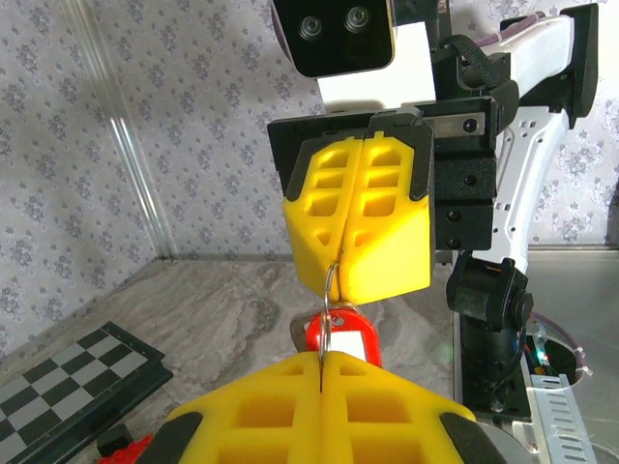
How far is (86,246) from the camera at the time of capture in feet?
2.683

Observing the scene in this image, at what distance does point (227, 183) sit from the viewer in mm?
892

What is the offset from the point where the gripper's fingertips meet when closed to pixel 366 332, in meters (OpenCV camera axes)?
(0.014, -0.007, 0.016)

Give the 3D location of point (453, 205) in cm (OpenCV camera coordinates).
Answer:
(6.3, -1.3, 17.3)

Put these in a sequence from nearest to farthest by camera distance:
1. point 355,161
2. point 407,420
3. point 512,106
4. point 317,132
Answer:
1. point 407,420
2. point 355,161
3. point 317,132
4. point 512,106

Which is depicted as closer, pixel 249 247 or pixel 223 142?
pixel 223 142

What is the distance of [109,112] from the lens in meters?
0.866

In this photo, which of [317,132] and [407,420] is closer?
[407,420]

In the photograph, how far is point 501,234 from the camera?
0.426m

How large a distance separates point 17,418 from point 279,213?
57.7 centimetres

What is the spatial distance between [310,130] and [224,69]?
2.266 feet

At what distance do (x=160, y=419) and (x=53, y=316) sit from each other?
40.6cm

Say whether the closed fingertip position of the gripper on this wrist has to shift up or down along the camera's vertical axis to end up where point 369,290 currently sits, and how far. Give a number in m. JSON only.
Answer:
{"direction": "up", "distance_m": 0.017}

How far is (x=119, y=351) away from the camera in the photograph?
577mm

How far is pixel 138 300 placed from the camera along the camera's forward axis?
79.3 cm

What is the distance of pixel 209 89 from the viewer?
31.54 inches

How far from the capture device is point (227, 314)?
2.265 feet

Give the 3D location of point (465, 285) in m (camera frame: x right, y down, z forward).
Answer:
(0.174, 0.061, 0.434)

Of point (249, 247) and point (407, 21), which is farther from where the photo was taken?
point (249, 247)

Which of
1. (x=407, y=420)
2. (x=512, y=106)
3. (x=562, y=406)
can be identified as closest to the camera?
(x=407, y=420)

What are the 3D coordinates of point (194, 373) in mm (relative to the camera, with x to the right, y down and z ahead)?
(-179, 211, 566)

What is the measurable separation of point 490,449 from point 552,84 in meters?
0.485

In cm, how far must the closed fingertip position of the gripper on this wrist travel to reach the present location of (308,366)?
1.4

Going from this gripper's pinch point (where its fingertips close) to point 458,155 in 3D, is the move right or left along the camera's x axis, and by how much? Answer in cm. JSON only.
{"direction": "right", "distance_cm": 6.3}

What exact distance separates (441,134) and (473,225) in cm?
4.4

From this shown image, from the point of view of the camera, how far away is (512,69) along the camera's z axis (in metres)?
0.325

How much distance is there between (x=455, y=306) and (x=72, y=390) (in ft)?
1.706
